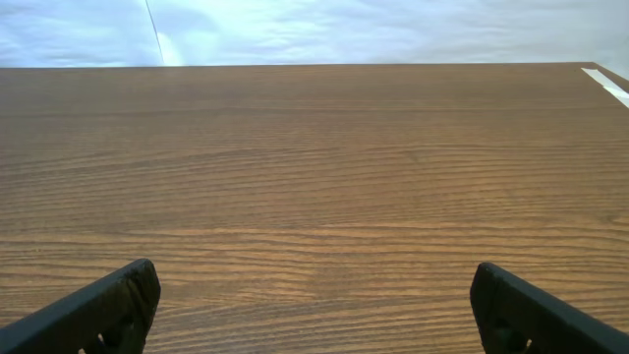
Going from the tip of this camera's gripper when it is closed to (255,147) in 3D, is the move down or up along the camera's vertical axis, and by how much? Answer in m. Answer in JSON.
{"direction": "up", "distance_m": 0.070}

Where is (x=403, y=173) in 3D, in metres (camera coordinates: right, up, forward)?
(0.100, 0.008, 0.357)

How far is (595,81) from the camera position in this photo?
1.784 ft

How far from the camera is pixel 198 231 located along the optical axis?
0.29 m

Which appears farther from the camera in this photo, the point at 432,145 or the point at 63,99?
the point at 63,99

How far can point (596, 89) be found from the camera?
0.52m

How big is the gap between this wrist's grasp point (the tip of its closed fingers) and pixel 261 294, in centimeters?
16.3

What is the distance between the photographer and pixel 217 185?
34.2 centimetres

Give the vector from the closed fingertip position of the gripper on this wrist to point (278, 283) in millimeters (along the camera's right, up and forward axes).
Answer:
(-27, -51, 154)

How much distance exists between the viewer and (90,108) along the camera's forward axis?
1.527ft

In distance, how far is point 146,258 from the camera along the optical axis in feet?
0.89

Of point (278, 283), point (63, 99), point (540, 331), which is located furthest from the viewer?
point (63, 99)

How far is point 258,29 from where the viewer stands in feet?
1.81

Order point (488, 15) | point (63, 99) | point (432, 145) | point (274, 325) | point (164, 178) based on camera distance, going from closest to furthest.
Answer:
point (274, 325)
point (164, 178)
point (432, 145)
point (63, 99)
point (488, 15)

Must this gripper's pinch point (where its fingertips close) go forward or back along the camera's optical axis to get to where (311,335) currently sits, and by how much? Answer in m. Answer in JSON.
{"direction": "forward", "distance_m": 0.123}

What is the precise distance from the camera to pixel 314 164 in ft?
1.21

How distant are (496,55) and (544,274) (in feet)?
1.57

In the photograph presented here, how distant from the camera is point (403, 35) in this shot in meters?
0.56

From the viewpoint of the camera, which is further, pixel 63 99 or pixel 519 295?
pixel 63 99

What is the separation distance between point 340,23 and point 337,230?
1.331ft

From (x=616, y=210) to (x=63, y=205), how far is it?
54.8cm

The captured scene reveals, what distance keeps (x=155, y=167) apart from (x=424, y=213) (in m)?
0.29

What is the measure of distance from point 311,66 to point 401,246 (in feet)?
1.35

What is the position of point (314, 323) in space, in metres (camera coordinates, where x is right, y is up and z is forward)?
(0.001, -0.102, 0.230)

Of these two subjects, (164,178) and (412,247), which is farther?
(164,178)

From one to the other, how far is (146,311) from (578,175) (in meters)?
0.43

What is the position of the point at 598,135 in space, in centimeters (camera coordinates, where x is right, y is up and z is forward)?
(37.3, 5.9, 41.7)
